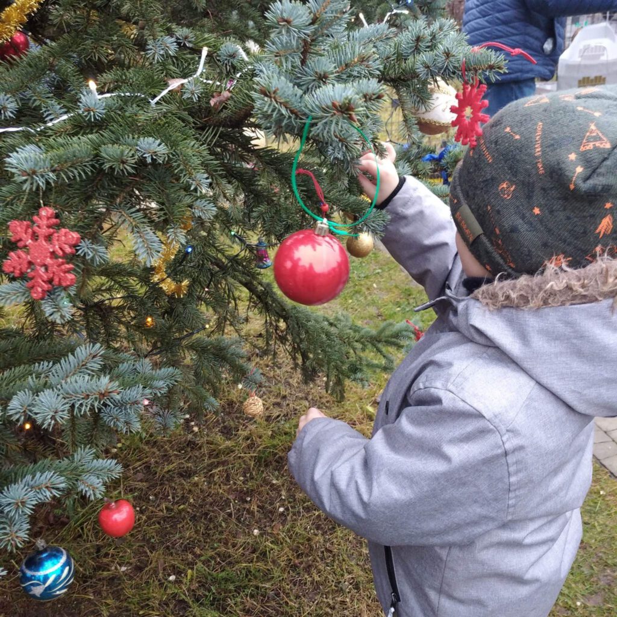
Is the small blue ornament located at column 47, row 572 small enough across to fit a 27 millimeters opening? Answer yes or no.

no

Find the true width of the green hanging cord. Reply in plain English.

It's about 92 millimeters across.

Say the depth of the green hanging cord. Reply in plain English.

It's about 880 millimeters away.

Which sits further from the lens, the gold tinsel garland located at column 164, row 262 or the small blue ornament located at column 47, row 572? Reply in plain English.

It would be the gold tinsel garland.

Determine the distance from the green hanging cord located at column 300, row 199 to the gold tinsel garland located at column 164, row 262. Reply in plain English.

417 millimeters

